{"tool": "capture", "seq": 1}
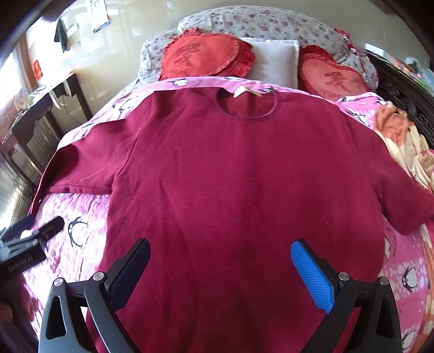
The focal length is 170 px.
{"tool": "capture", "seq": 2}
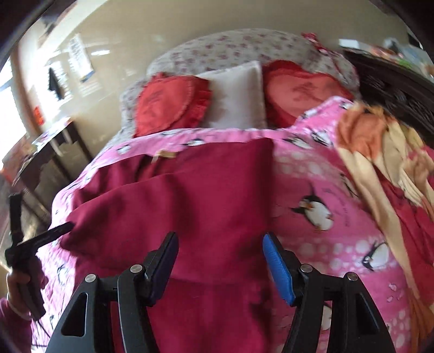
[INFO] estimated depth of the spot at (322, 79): 48 cm
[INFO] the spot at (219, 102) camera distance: 56 cm
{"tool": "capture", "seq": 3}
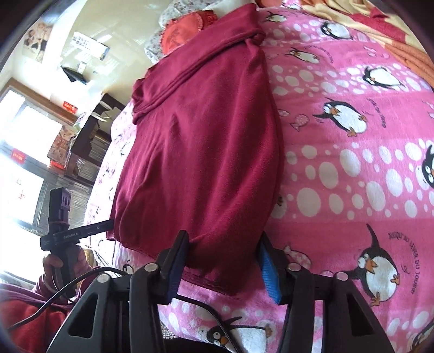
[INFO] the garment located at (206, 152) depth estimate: 17 cm
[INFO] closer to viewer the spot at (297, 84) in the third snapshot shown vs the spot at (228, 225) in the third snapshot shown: the spot at (228, 225) in the third snapshot shown
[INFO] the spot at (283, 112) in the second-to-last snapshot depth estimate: 58 cm
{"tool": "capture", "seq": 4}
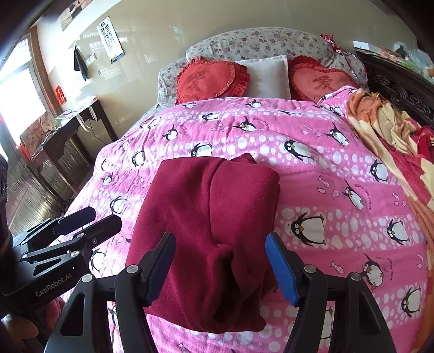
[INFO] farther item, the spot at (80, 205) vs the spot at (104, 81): the spot at (104, 81)
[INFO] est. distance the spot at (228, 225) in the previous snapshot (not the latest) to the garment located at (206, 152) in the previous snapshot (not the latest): 9 cm
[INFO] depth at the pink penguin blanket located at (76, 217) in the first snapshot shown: 20 cm
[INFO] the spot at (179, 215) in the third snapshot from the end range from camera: 18 cm
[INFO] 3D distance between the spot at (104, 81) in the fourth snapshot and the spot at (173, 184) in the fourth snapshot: 175 cm
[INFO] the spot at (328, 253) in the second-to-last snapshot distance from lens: 10 cm
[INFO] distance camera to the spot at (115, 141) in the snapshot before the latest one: 47 cm
